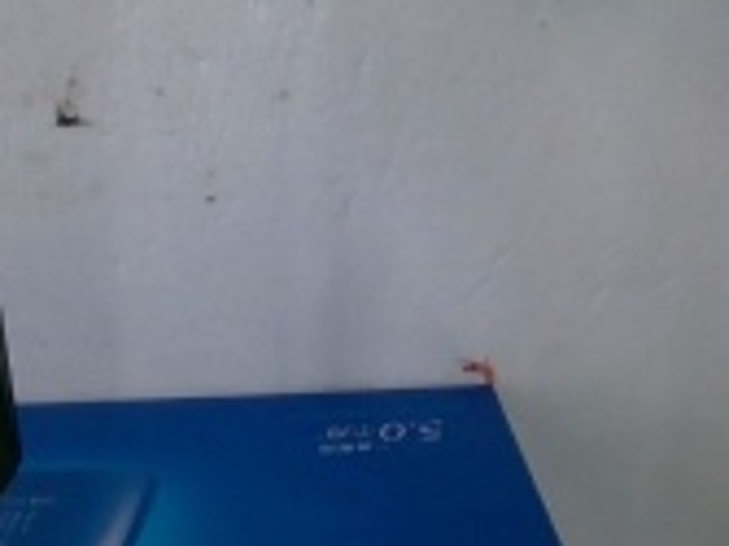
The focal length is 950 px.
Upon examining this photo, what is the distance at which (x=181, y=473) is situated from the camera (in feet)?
0.760

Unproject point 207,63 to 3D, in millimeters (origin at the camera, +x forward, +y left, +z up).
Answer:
(250, 41, 55)

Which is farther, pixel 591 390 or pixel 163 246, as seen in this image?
pixel 591 390

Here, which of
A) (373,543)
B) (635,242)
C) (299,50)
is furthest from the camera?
(635,242)

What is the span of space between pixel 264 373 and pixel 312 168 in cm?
6.2

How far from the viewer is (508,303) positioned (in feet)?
0.900

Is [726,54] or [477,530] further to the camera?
[726,54]

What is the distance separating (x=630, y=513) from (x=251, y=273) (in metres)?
0.141

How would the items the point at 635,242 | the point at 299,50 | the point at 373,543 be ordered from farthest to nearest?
the point at 635,242 → the point at 299,50 → the point at 373,543

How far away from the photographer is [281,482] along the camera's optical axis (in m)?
0.226

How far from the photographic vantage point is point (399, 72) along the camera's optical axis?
25.4cm

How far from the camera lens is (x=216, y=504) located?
8.53 inches

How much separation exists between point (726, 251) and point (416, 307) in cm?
9.2

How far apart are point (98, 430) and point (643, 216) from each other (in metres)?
0.163

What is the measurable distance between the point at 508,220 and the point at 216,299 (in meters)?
0.085

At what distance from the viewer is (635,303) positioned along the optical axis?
10.90 inches

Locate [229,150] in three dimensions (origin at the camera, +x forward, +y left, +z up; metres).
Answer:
(0.257, 0.037, 0.033)

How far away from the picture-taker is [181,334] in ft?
0.888

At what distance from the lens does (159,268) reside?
265mm

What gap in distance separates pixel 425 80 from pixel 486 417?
0.304 ft

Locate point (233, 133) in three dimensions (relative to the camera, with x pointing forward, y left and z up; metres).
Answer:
(0.256, 0.035, 0.038)

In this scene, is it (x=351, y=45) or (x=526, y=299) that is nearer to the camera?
(x=351, y=45)

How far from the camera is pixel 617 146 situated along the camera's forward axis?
0.863ft
